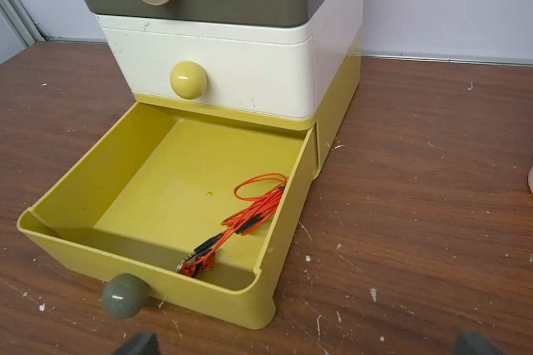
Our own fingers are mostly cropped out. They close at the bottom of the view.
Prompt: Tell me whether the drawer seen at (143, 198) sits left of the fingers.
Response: Yes

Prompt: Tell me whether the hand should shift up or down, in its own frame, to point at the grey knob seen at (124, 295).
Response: down

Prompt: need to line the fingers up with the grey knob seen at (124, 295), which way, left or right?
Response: left

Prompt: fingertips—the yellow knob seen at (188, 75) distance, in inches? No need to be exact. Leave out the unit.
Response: 9

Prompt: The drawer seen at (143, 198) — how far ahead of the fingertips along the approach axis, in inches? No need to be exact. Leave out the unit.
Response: 9

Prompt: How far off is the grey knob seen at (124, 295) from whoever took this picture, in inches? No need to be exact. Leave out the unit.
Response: 9

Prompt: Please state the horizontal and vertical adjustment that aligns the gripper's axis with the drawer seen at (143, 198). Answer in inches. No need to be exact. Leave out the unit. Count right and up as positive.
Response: -6, -3

